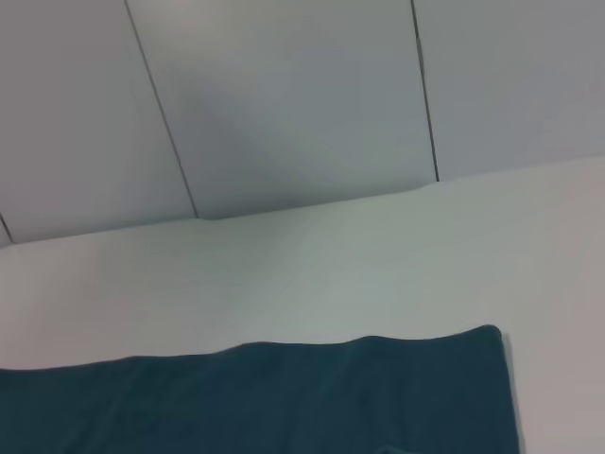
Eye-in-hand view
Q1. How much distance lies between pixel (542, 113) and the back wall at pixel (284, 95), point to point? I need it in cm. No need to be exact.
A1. 35 cm

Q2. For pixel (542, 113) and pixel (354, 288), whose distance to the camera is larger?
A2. pixel (542, 113)

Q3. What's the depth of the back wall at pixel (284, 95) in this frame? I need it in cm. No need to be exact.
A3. 83 cm

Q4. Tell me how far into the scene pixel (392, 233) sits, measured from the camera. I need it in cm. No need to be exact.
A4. 72 cm

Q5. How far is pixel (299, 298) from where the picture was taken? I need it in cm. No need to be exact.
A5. 62 cm

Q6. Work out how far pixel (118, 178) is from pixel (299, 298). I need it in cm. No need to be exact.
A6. 49 cm

